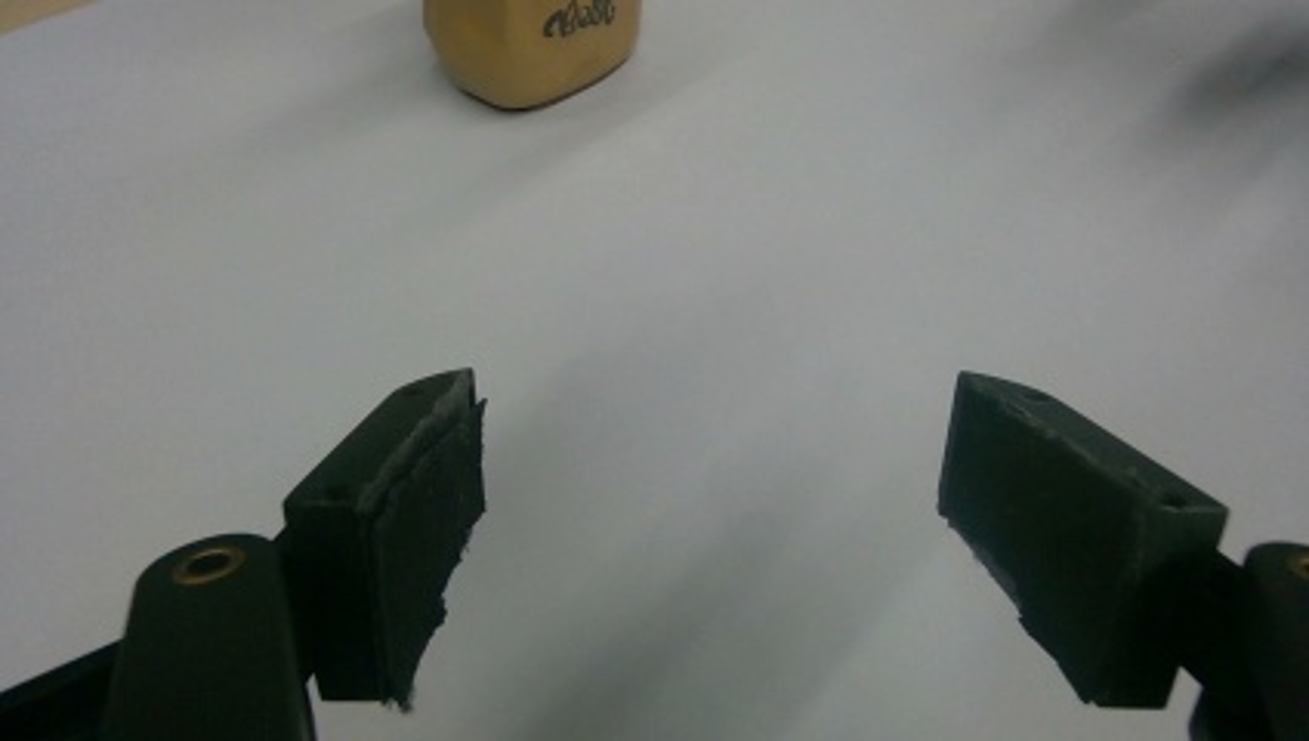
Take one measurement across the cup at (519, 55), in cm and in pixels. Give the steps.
Physical size ≈ 7.3 cm
Opposite edges: (439, 55), (628, 55)
Apparent size = 628 - 439 = 189 px
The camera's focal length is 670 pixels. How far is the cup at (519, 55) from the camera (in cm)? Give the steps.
Distance = focal length * physical size / apparent size = 670 * 7.3 / 189 = 25.9 cm
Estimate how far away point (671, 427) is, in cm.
19.1
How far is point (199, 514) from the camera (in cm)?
17.3
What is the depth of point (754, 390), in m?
0.20
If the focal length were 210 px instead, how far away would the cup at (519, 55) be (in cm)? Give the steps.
Distance = focal length * physical size / apparent size = 210 * 7.3 / 189 = 8.1 cm
